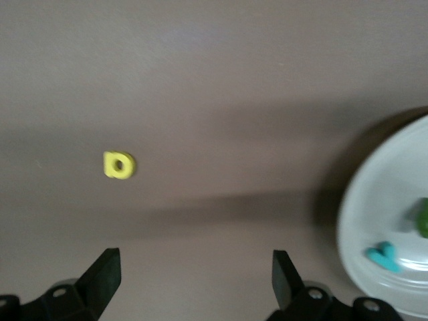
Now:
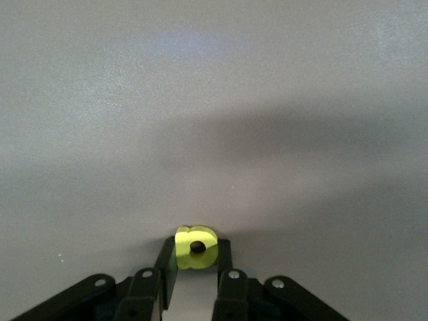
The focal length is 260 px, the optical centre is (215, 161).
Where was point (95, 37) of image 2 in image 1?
[61, 15]
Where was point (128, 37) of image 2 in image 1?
[83, 18]
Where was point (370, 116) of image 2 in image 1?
[236, 87]
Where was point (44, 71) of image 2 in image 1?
[27, 35]
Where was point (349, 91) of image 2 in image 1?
[223, 68]
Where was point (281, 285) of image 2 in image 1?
on the gripper
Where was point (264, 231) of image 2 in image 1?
[168, 157]
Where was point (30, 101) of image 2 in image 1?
[18, 55]
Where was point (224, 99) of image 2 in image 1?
[144, 67]
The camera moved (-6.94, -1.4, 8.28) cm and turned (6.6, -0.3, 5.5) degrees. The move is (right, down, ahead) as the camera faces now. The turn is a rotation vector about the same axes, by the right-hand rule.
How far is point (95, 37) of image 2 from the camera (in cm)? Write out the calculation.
In image 1: (61, 15)
Lens distortion: small
With the camera's turn undone = (61, 15) rotated by (-6.6, 0.3, -5.5) degrees = (60, 67)
Shift in x = 60 - 95 = -35 px
Pixels from centre = 60 - 215 = -155 px
Depth = (focal length · move right - pixels from centre · move ahead) / shift = (260 · (-6.94) - (-155) · 8.28) / (-35) = (-1804.4 - (-1283.4)) / (-35) = -521 / (-35) = 14.9 cm
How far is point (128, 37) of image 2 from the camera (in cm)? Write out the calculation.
In image 1: (83, 18)
Lens distortion: small
With the camera's turn undone = (83, 18) rotated by (-6.6, 0.3, -5.5) degrees = (80, 67)
Shift in x = 80 - 128 = -48 px
Pixels from centre = 80 - 215 = -135 px
Depth = (focal length · move right - pixels from centre · move ahead) / shift = (260 · (-6.94) - (-135) · 8.28) / (-48) = (-1804.4 - (-1117.8)) / (-48) = -686.6 / (-48) = 14.3 cm
